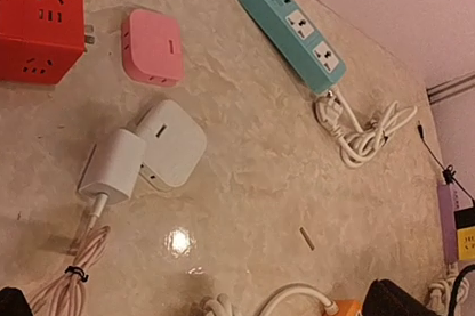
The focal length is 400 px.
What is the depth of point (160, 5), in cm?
39.1
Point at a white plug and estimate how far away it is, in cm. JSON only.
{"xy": [175, 139], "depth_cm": 32.6}
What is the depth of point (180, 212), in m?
0.32
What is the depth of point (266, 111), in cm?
43.5
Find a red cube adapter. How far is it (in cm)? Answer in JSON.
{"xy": [33, 39], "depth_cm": 23.0}
